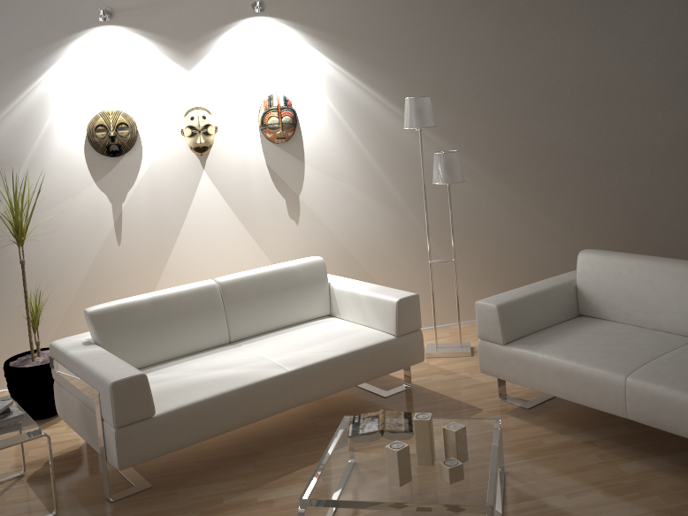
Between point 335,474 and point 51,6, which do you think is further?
point 51,6

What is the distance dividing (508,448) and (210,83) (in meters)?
2.92

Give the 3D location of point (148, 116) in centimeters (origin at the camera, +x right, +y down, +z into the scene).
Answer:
(-129, -93, 501)

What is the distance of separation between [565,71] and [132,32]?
308 centimetres

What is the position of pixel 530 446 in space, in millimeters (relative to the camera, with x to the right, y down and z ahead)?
(869, 869, 3776)

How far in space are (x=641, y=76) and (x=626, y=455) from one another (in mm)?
3182

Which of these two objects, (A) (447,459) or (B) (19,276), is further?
(B) (19,276)

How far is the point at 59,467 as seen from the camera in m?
3.99

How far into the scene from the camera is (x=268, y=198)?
5.27 meters

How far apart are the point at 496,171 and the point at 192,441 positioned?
300 centimetres

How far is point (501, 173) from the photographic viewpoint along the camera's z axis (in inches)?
220

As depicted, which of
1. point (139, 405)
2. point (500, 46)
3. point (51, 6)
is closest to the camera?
point (139, 405)

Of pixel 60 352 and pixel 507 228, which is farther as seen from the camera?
pixel 507 228

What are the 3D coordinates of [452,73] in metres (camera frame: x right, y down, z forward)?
(0.77, -1.30, 5.37)

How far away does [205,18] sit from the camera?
497cm

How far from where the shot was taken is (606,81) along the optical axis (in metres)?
5.62

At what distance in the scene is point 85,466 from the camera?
3.97 meters

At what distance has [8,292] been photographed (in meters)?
5.05

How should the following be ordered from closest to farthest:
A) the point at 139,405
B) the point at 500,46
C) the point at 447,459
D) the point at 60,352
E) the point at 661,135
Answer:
the point at 447,459
the point at 139,405
the point at 60,352
the point at 500,46
the point at 661,135

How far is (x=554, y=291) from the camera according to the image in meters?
4.26

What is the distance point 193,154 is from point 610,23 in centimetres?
319

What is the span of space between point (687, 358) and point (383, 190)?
2425 mm

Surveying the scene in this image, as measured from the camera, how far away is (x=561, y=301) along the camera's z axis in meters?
4.28
